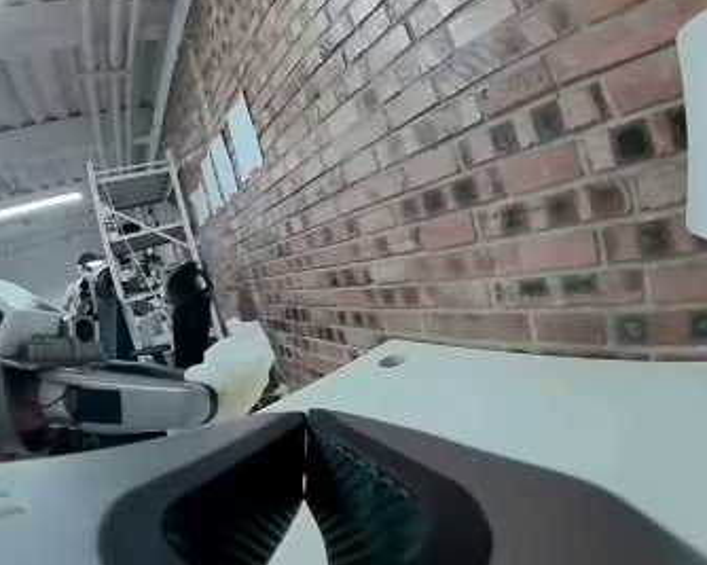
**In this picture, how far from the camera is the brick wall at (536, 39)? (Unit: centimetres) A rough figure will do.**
35 cm

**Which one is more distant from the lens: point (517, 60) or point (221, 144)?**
point (221, 144)

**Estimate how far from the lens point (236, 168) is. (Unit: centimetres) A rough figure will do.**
124 cm

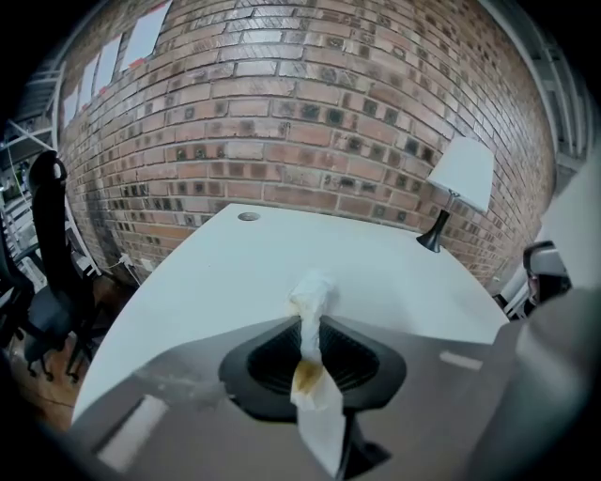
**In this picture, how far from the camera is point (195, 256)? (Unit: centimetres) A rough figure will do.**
21 cm

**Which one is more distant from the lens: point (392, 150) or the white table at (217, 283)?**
point (392, 150)

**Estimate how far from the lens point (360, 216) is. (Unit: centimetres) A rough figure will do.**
47 cm

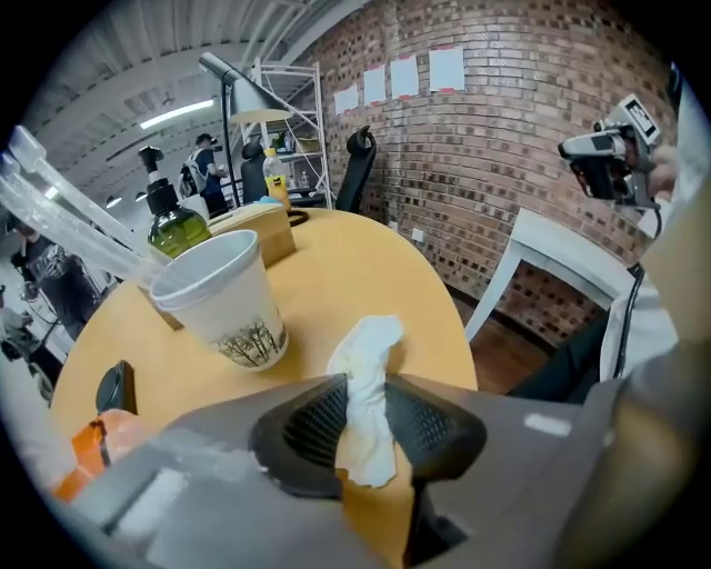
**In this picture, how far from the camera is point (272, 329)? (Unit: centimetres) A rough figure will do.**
11 cm

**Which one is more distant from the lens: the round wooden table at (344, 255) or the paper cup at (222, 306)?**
the round wooden table

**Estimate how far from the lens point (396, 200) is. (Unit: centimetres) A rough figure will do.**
124 cm

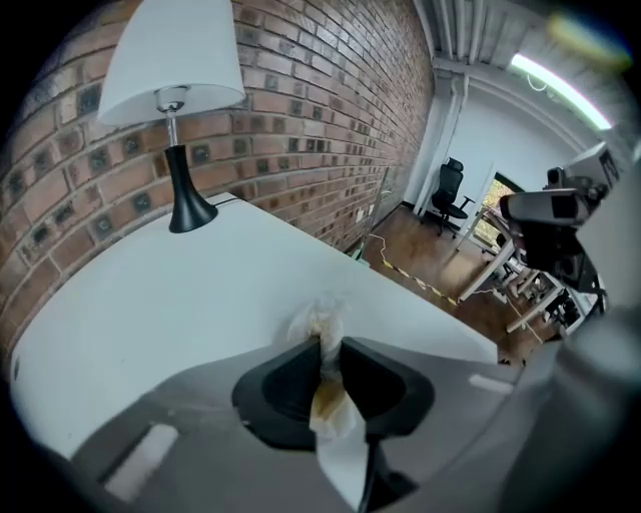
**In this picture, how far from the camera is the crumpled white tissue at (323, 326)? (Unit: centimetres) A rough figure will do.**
11 cm

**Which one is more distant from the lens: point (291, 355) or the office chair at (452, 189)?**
the office chair at (452, 189)

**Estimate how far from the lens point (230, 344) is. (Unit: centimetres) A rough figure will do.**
10 cm

